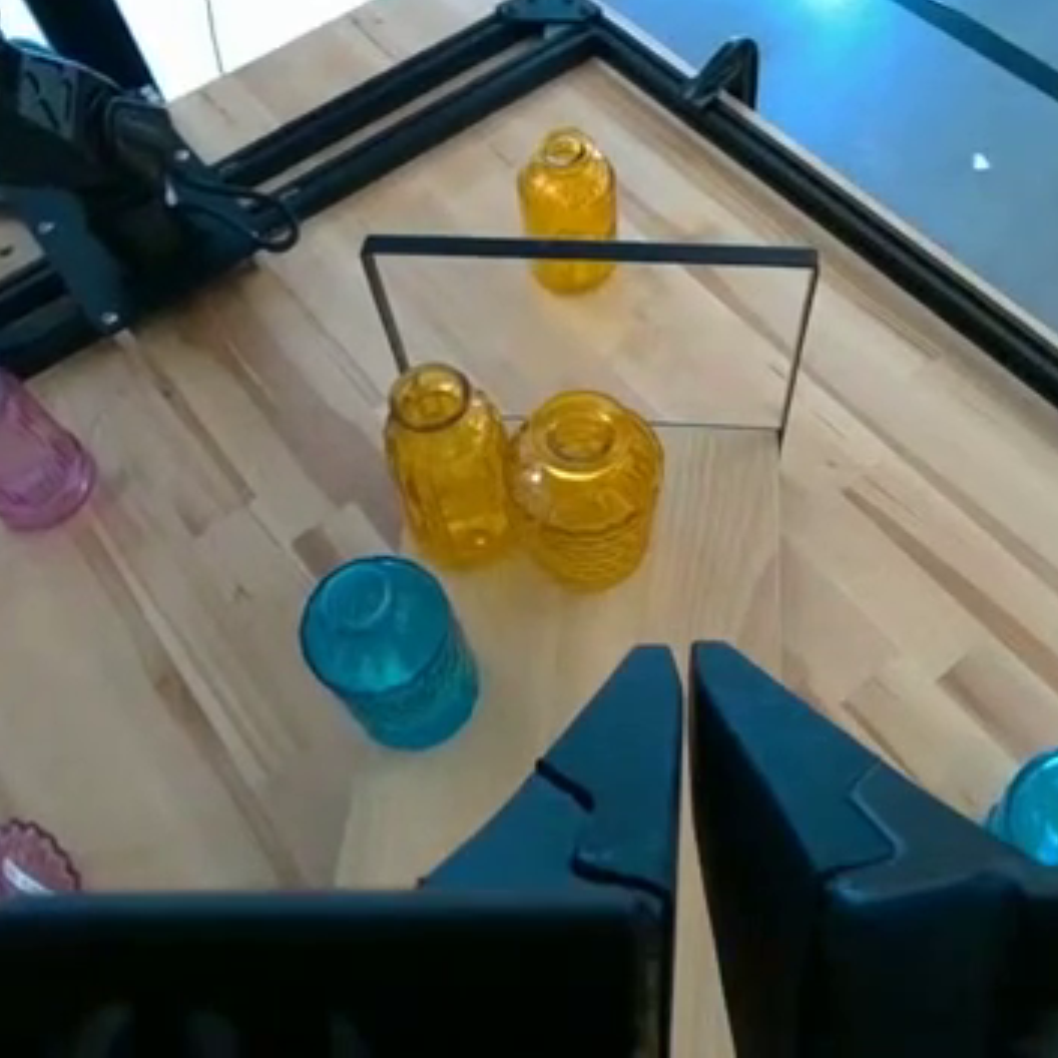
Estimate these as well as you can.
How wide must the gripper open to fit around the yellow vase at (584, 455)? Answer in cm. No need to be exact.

7 cm

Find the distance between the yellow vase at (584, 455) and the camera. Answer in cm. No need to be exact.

42 cm

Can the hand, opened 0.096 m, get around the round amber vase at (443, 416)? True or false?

True

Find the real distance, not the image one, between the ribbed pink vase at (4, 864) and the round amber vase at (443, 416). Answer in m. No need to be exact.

0.28 m

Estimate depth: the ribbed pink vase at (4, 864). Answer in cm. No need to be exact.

43 cm

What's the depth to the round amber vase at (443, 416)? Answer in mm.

423 mm

